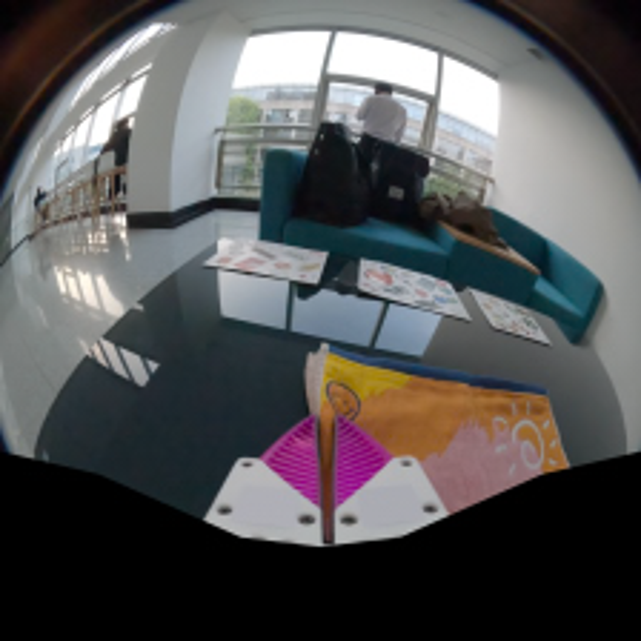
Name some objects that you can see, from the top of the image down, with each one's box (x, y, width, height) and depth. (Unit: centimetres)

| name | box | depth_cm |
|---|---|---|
| black backpack | [295, 123, 77, 103] | 76.9 |
| metal railing | [215, 123, 280, 80] | 237.1 |
| black backpack | [372, 140, 57, 86] | 103.0 |
| teal sofa | [260, 149, 344, 194] | 116.3 |
| brown bag | [421, 192, 88, 57] | 79.0 |
| white sticker sheet | [203, 238, 123, 45] | 45.1 |
| white sticker sheet | [358, 260, 114, 60] | 44.6 |
| white sticker sheet | [469, 289, 80, 54] | 42.9 |

